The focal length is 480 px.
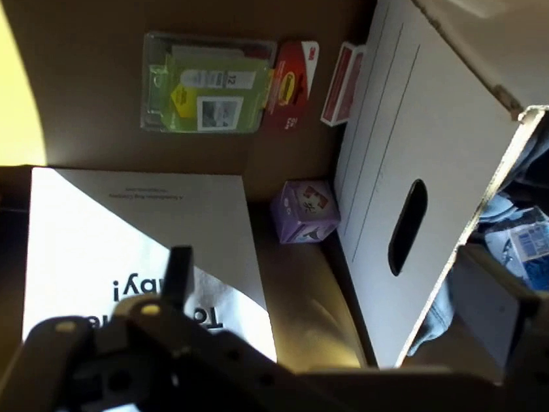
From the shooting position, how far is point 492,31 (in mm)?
335

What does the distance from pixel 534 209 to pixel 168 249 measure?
33.4 centimetres

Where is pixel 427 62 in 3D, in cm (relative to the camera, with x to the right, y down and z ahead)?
(10.8, -10.2, 35.4)

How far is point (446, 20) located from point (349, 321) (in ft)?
1.078

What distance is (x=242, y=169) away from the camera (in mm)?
554

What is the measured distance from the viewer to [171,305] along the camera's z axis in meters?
0.117

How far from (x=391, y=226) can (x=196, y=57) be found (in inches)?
9.13

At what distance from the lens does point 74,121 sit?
1.503ft

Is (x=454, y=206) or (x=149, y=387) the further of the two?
(x=454, y=206)

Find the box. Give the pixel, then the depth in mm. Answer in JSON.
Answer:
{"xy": [383, 144], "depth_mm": 431}

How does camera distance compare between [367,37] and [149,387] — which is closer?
[149,387]

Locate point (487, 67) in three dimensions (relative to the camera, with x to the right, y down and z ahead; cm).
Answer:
(12.5, -8.2, 29.9)

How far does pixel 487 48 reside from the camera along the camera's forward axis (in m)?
0.315

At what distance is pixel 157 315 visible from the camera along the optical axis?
0.110m

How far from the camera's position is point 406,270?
0.410m

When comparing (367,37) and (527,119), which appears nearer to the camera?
(527,119)

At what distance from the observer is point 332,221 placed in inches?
22.09

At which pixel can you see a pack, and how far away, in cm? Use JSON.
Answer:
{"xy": [210, 89], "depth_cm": 45.7}

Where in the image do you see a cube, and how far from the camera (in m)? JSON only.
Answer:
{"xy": [306, 212], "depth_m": 0.561}

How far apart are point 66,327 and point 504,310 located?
0.372ft

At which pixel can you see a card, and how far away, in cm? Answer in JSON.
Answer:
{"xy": [291, 89], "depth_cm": 49.2}
